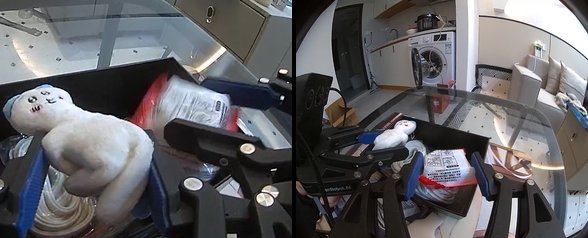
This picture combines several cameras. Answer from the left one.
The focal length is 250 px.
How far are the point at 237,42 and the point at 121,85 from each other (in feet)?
2.30

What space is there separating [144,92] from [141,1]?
1.295ft

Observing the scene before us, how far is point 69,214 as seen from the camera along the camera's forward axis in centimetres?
15.9

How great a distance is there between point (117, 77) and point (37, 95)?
0.274 ft

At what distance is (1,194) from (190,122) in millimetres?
97

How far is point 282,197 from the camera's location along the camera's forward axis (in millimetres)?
86

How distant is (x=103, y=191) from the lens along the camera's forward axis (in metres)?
0.10

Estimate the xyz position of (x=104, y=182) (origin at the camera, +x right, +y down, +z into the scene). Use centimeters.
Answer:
(-1.6, 2.5, 9.6)

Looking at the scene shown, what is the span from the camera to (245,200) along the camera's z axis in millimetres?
86

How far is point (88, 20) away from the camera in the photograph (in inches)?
18.11

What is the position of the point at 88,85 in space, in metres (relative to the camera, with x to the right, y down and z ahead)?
(-0.044, -0.025, 0.185)

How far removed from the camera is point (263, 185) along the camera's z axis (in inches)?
3.87

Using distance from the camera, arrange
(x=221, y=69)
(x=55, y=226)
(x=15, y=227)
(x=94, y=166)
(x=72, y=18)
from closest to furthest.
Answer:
(x=15, y=227) < (x=94, y=166) < (x=55, y=226) < (x=221, y=69) < (x=72, y=18)

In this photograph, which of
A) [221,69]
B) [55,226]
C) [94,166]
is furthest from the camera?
[221,69]

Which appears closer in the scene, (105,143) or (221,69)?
(105,143)

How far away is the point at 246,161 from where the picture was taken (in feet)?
0.36

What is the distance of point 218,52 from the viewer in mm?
439

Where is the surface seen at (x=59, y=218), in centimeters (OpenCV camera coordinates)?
(-5.5, 7.0, 15.5)

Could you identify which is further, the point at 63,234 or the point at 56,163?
the point at 63,234

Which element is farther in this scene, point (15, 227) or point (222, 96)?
point (222, 96)

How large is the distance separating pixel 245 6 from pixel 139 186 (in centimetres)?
78.7

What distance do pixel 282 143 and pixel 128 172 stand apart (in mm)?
302

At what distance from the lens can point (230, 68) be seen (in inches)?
16.24
